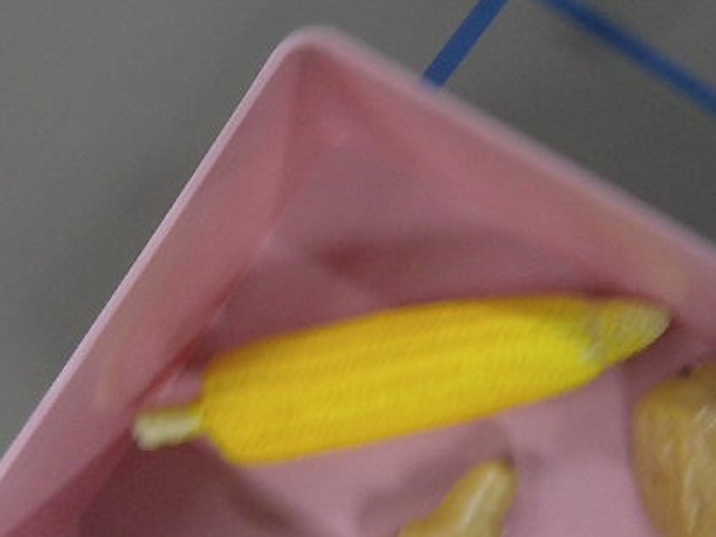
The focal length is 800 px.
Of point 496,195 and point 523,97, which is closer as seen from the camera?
point 496,195

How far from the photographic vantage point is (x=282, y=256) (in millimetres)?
348

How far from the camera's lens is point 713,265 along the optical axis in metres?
0.249

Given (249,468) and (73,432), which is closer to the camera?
(73,432)

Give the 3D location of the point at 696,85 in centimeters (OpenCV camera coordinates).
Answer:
(14.5, -7.9, 34.6)

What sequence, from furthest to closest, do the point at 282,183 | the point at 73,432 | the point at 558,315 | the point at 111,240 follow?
the point at 111,240
the point at 282,183
the point at 558,315
the point at 73,432

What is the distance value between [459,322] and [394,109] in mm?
84

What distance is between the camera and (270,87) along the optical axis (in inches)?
10.04

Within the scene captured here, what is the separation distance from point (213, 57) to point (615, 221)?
195mm

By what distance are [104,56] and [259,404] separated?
0.177m

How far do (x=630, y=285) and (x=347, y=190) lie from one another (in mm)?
123

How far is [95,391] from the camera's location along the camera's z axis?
27.4 cm

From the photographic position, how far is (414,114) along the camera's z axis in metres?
0.270

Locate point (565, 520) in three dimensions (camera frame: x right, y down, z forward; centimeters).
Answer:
(8.6, 10.4, 33.4)

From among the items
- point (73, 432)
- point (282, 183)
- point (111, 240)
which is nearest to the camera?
point (73, 432)

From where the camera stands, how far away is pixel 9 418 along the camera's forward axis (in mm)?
353

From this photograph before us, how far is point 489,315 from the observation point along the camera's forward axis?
30.6 cm

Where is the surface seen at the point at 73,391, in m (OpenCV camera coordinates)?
(-0.091, 0.039, 0.257)

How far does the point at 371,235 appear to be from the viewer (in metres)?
0.346

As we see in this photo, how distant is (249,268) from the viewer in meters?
0.348

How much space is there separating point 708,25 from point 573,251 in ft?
0.395

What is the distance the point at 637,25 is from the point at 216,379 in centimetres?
23.4

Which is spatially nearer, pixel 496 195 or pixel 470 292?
pixel 496 195
